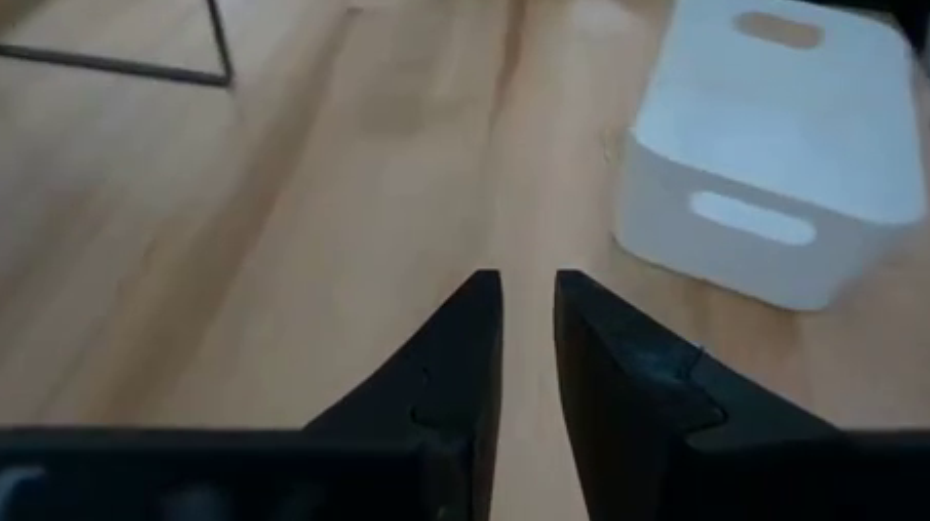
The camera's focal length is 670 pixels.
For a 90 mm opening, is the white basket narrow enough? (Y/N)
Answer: N
